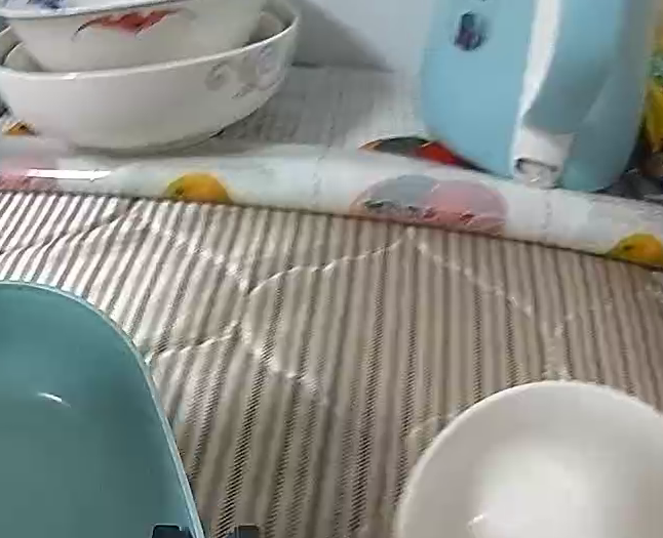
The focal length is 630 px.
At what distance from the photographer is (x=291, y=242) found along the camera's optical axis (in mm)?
329

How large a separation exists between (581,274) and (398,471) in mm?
164

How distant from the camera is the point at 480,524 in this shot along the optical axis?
0.198m

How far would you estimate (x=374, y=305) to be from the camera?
30.1cm

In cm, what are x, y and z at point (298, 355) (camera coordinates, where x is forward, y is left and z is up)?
(27.7, 1.5, -3.8)

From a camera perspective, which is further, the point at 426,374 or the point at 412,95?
the point at 412,95

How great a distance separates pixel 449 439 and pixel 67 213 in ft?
0.837

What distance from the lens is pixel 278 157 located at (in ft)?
1.129

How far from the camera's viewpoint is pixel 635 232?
323mm

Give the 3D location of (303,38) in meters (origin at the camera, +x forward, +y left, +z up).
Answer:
(0.479, 0.016, 0.184)

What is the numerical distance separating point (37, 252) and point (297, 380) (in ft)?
0.528

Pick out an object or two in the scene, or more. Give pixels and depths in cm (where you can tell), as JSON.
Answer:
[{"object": "rolled printed mat", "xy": [245, 190], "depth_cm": 33.3}, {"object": "blue kettle", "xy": [543, 14]}]

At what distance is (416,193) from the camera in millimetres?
328

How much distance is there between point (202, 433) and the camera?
243 mm

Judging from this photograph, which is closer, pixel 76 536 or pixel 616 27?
pixel 76 536

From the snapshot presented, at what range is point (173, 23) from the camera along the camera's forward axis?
1.003 ft

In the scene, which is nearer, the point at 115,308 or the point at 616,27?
the point at 616,27
